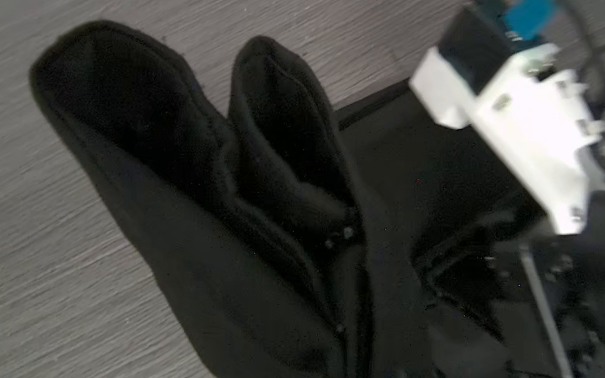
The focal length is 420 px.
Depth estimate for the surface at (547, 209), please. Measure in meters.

0.148m

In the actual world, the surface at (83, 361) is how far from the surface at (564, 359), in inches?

10.3in

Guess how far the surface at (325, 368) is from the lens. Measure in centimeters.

8.4cm

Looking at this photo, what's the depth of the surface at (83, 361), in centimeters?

27.4cm

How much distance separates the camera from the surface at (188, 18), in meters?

0.306m

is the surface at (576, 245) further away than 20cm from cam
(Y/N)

N

